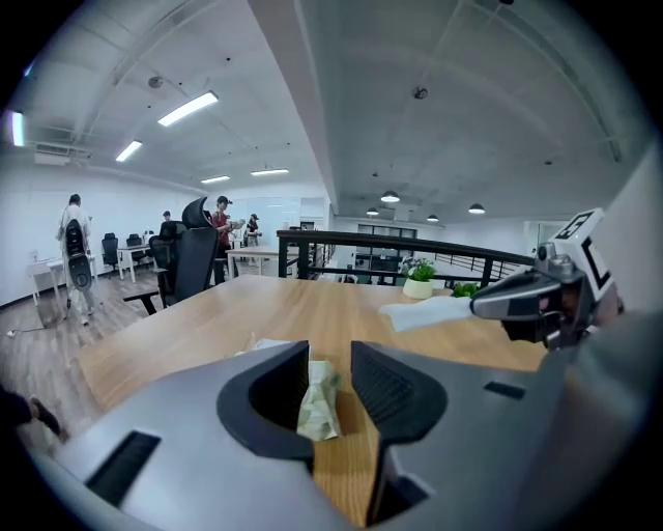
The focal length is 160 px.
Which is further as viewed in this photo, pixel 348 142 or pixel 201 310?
pixel 348 142

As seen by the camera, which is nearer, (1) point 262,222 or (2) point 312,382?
(2) point 312,382

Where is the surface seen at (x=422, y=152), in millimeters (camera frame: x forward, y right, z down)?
(3319, 2448, -3031)

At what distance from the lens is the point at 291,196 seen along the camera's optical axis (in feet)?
17.421

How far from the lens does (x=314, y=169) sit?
189.24 inches

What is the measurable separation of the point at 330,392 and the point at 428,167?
5.768 m

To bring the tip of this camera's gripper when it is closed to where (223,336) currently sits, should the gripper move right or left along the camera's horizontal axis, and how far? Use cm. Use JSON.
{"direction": "left", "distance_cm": 26.5}

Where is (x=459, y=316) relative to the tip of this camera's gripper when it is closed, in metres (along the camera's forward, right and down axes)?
(0.032, 0.136, 0.004)

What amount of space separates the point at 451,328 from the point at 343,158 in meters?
5.003

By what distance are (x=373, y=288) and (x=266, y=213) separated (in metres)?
5.713

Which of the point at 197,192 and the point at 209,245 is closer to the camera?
the point at 209,245

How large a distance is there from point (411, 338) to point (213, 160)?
6.747 meters

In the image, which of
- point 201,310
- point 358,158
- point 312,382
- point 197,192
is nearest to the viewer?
point 312,382

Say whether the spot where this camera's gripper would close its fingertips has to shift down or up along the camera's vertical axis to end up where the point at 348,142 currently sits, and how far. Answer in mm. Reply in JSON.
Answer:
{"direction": "up", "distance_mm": 3164}

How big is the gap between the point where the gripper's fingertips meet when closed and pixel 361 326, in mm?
338

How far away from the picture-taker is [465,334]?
35.6 cm

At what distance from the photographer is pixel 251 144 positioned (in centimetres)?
362.1

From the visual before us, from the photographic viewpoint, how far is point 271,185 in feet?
17.139

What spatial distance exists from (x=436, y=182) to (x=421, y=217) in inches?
83.14

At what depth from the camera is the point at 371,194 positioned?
6.167m

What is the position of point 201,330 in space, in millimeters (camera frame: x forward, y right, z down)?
(313, -328, 164)

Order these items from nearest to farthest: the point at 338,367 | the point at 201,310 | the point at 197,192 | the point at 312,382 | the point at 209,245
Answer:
the point at 312,382
the point at 338,367
the point at 201,310
the point at 209,245
the point at 197,192

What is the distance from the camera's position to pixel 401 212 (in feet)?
20.553

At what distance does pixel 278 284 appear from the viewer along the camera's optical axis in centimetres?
72.1

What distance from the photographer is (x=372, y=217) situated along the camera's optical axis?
270.91 inches

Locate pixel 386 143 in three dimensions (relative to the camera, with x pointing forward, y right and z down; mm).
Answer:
(3220, 1402, -3064)

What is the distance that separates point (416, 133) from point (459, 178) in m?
2.820
